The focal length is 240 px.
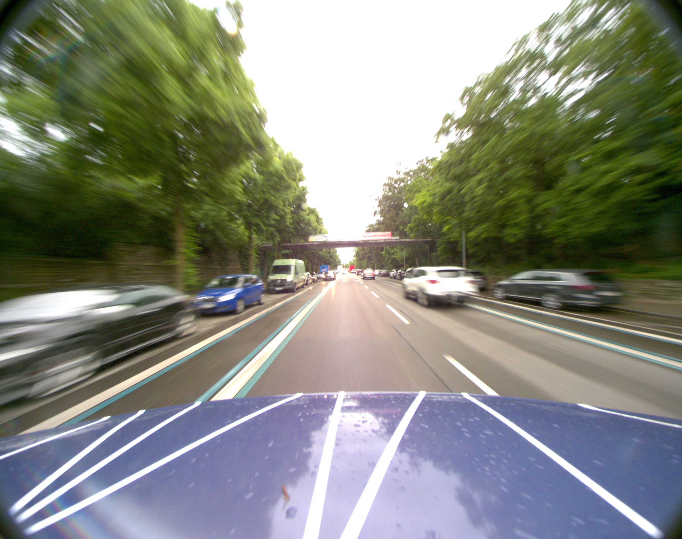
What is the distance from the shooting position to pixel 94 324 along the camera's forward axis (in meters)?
3.70

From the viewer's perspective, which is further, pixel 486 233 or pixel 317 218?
pixel 317 218

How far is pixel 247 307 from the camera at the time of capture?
9753mm

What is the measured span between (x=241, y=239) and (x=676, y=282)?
94.5 ft

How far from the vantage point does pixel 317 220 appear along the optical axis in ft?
91.5

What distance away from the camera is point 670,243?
41.9ft

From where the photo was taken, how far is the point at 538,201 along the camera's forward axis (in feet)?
41.5

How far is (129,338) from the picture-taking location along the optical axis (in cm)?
428

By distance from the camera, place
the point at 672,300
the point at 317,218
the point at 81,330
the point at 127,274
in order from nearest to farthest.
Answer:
the point at 81,330 → the point at 672,300 → the point at 127,274 → the point at 317,218

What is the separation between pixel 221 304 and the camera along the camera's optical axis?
27.5 feet

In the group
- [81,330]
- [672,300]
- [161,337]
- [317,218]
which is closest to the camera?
[81,330]

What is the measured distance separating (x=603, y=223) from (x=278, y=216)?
62.7 feet

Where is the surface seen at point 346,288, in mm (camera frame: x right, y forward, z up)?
(391, 21660, -1469)

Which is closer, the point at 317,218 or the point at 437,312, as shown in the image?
the point at 437,312

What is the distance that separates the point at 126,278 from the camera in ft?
45.2

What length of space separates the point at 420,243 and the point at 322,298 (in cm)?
2234

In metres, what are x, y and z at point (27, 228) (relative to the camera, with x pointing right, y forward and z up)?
(-14.50, 11.03, 1.99)

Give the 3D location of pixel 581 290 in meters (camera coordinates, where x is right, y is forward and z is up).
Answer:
(7.83, 7.84, -0.60)

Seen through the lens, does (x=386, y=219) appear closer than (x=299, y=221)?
No

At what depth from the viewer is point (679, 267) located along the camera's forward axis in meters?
10.3

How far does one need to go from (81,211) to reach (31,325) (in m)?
10.0

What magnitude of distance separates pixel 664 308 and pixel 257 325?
48.7 feet

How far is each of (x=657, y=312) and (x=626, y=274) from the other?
388 cm
